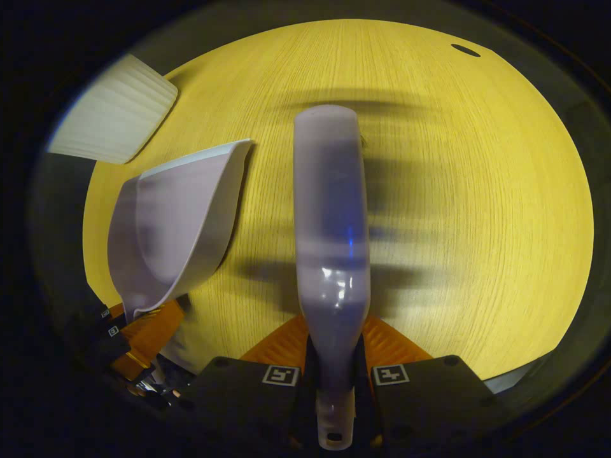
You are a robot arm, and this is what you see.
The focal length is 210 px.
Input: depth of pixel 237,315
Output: roughly 6.1 in
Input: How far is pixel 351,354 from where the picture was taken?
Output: roughly 3.3 in
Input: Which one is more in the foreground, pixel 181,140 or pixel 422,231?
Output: pixel 422,231
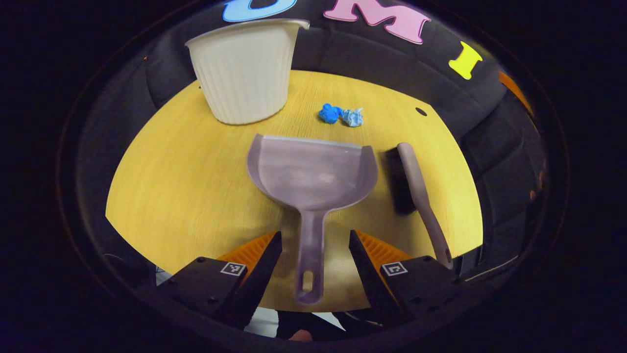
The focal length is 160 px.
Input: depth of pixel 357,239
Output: roughly 5.3 in
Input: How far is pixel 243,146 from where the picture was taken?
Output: roughly 10.8 in
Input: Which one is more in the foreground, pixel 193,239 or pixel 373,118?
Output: pixel 193,239
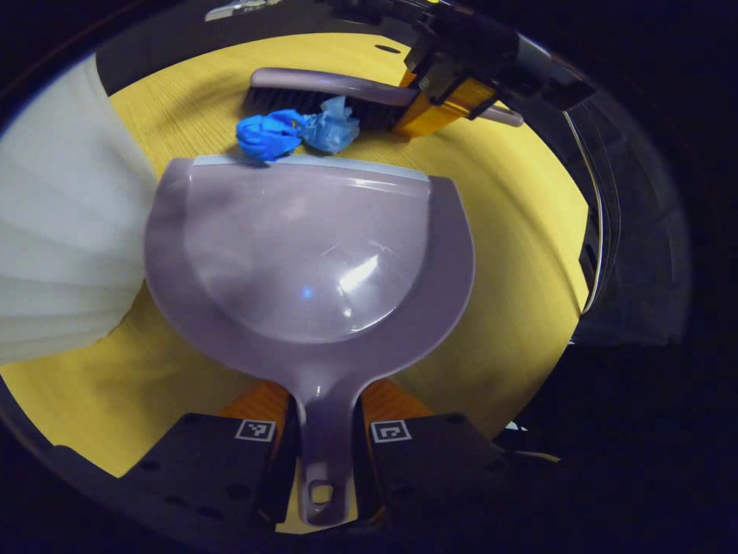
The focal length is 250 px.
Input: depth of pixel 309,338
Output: roughly 5.8 in
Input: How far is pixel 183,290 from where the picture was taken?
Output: roughly 4.5 in
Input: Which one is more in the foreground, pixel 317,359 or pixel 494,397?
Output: pixel 317,359
